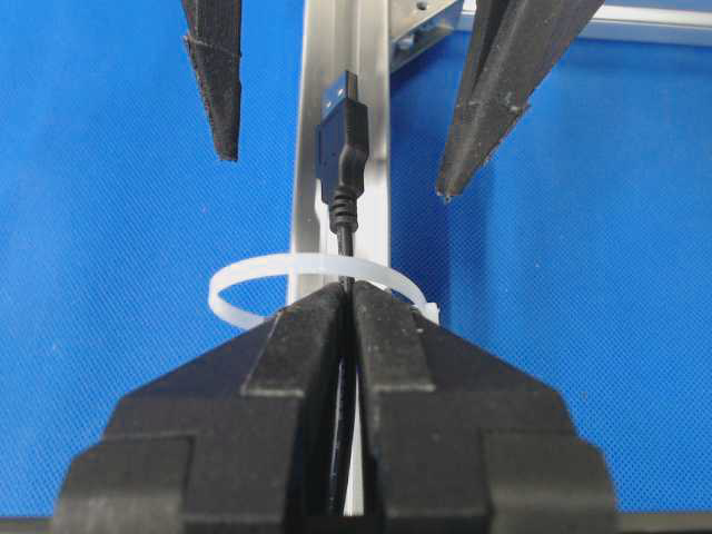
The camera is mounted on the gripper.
The actual distance between the spot at (210, 438) and the spot at (316, 104) is close to 18.6 cm.
The distance from the spot at (710, 435) to the spot at (414, 99) is 15.6 cm.
Looking through the camera, the spot at (622, 181) is about 26.3 cm away.
Of the spot at (316, 104) and the spot at (210, 438), the one nearer the lens is the spot at (210, 438).
The distance from the camera to the spot at (414, 99) is 27.8 cm.
A string stretched from the spot at (622, 181) to the spot at (466, 431) would measure 21.5 cm.
The spot at (561, 249) appears at a camera distance of 24.9 cm.
Of the pair the spot at (466, 431) and the spot at (710, 435), the one farther out is the spot at (710, 435).
